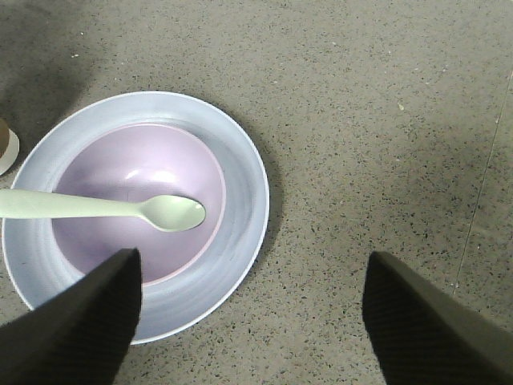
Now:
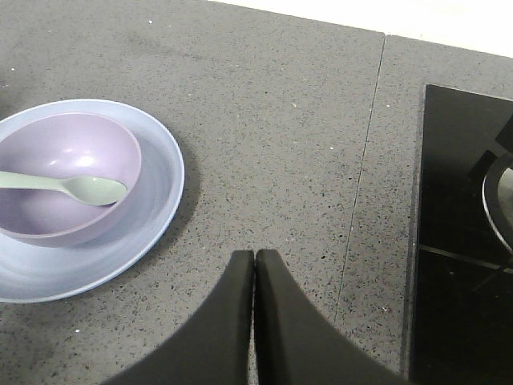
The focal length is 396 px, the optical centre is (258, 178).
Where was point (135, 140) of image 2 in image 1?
[218, 165]
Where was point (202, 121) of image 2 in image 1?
[287, 120]
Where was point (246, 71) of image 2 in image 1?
[342, 53]
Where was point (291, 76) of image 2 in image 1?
[397, 63]
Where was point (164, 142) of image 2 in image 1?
[247, 154]
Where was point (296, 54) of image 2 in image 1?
[406, 31]
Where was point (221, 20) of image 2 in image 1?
out of view
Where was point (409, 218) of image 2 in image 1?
out of view
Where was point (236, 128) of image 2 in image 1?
[326, 134]
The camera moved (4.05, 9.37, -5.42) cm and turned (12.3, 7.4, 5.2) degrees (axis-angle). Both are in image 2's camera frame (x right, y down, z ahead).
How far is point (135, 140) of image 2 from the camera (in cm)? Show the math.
Match in image 1: (218, 165)
Lens distortion: small
With the camera's turn undone = (218, 165) rotated by (-12.3, -7.4, -5.2) degrees = (167, 258)
Disparity in y = 258 - 140 = 118 px
Pixels from centre = 258 - 178 = 80 px
Depth = (focal length × move down - pixels from centre × move ahead) / disparity = (396 × 9.37 - 80 × (-5.42)) / 118 = (3710.52 - (-433.6)) / 118 = 4144.12 / 118 = 35.1 cm
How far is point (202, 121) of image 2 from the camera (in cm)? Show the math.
Match in image 1: (287, 120)
Lens distortion: small
With the camera's turn undone = (287, 120) rotated by (-12.3, -7.4, -5.2) degrees = (234, 205)
Disparity in y = 205 - 121 = 84 px
Pixels from centre = 205 - 178 = 27 px
Depth = (focal length × move down - pixels from centre × move ahead) / disparity = (396 × 9.37 - 27 × (-5.42)) / 84 = (3710.52 - (-146.34)) / 84 = 3856.86 / 84 = 45.9 cm
